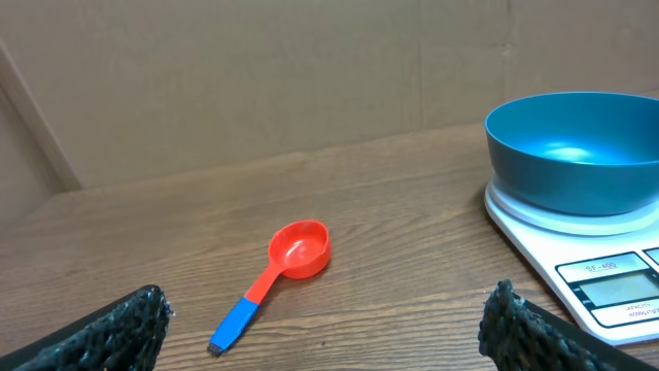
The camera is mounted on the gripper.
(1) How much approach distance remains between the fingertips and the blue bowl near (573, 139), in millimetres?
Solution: 286 millimetres.
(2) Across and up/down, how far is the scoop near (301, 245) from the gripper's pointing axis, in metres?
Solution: Left by 0.031 metres and down by 0.141 metres.
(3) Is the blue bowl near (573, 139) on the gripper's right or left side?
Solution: Right.
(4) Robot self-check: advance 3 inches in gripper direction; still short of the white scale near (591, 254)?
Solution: Yes.
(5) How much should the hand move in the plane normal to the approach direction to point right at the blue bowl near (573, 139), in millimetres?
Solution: Right by 271 millimetres and down by 44 millimetres.
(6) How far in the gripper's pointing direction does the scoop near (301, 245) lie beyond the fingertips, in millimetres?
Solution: 221 millimetres.
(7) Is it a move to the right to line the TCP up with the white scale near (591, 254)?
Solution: Yes.
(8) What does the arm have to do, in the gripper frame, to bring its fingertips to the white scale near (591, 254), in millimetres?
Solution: Right by 216 millimetres, down by 98 millimetres and forward by 151 millimetres.
